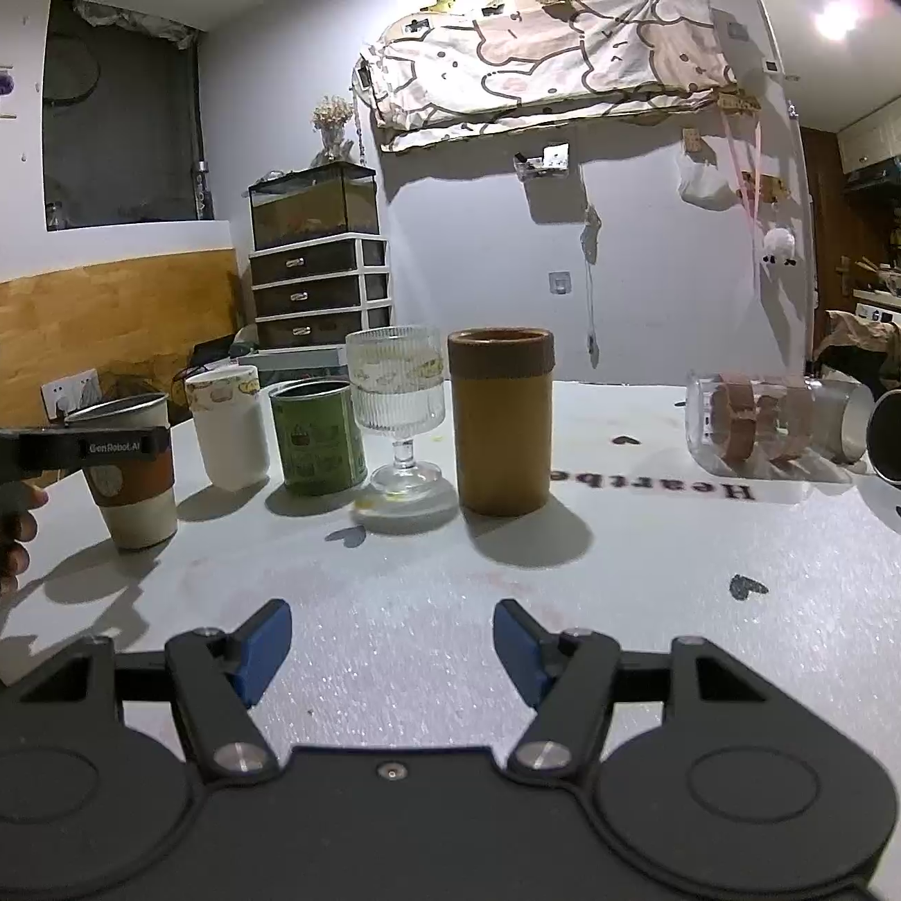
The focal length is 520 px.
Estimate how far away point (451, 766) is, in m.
0.054
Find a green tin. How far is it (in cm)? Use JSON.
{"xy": [319, 437], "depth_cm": 40.4}
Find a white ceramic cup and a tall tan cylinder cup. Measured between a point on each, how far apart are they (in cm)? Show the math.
White ceramic cup: at (231, 430), depth ≈ 41.8 cm
Tall tan cylinder cup: at (502, 418), depth ≈ 32.8 cm
Offset in the image plane ≈ 20.7 cm
Depth offset = 41.8 - 32.8 = 9.0 cm
Straight-line distance = √(offset in the image plane² + depth offset²) = √(20.7² + 9.0²) = 22.6 cm
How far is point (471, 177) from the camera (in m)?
1.169
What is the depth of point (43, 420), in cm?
101.2
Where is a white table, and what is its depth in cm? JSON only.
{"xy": [626, 588], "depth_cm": 25.6}
